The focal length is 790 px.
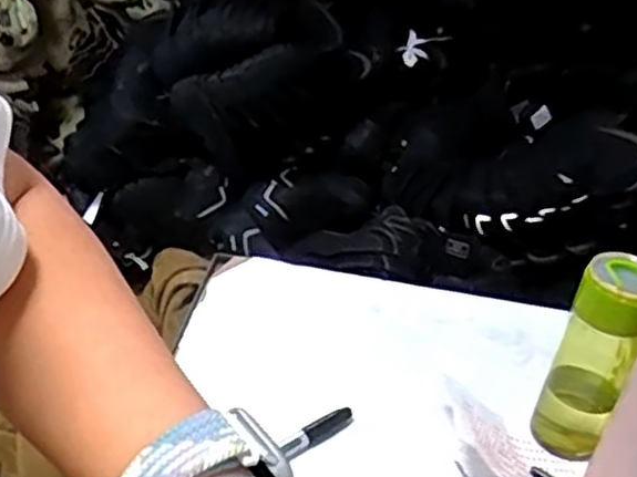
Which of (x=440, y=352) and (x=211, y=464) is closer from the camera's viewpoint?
(x=211, y=464)

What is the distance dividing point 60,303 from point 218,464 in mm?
102

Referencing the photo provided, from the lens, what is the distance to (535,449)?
0.744 meters

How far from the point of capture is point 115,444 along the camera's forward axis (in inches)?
11.12

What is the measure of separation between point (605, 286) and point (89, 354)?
46.7cm

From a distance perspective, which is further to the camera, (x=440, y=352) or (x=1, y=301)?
(x=440, y=352)

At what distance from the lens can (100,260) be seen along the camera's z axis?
356mm

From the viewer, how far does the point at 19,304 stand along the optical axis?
317 millimetres

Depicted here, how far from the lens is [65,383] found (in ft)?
0.984

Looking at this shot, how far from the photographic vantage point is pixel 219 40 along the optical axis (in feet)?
6.050

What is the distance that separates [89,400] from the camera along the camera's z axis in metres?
0.293

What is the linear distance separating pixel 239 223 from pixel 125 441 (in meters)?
1.462

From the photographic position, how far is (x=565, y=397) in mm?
754

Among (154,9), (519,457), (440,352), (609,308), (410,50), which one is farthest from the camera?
(154,9)

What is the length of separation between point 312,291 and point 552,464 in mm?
327

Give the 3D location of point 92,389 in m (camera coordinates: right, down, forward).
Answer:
(-0.086, 0.057, 0.295)

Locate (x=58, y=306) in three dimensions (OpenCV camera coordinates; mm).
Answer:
(-107, 28, 318)

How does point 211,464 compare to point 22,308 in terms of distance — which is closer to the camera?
point 211,464

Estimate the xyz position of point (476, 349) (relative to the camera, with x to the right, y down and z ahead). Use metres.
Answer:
(0.172, 0.121, 0.872)

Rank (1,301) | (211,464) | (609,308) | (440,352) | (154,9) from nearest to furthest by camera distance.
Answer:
(211,464) → (1,301) → (609,308) → (440,352) → (154,9)

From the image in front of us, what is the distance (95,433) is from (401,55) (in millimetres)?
1701

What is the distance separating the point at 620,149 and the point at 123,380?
1.603 meters

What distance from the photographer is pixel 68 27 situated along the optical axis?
214.5cm
